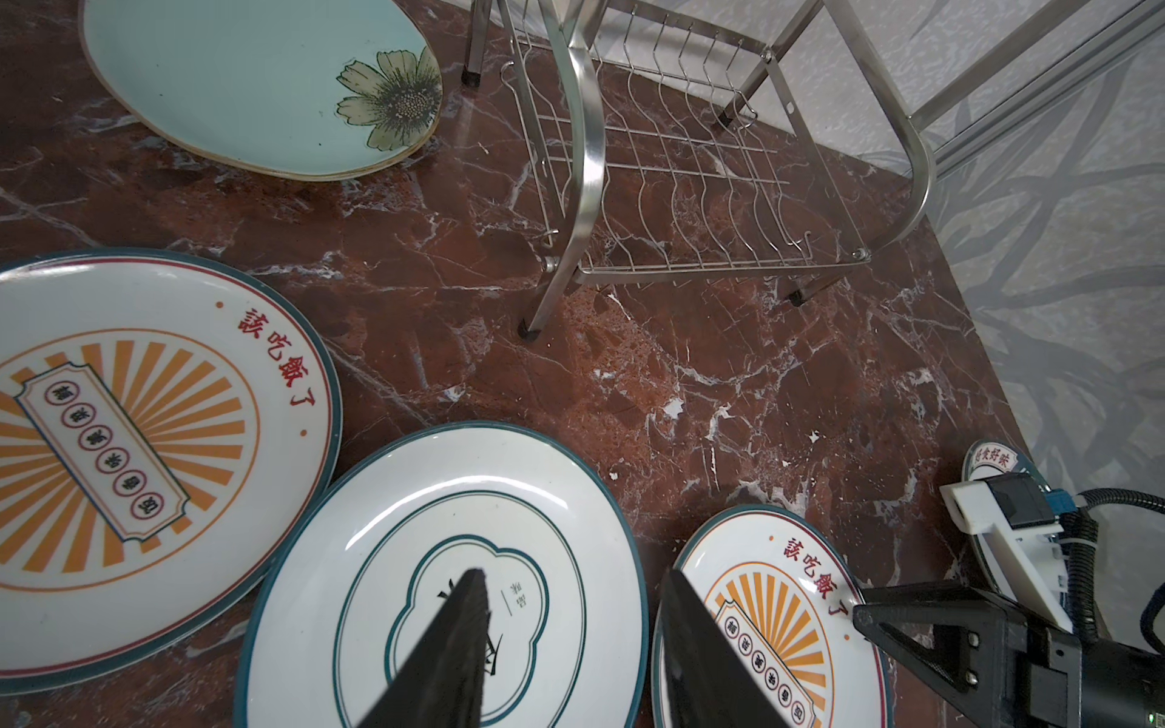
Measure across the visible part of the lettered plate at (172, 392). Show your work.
Physical size ≈ 17.6 cm
Edge pixels: (170, 253), (170, 642)
Apparent size = 642 - 253 = 389 px
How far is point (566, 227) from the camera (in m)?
0.211
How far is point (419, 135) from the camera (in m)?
0.297
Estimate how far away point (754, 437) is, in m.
0.359
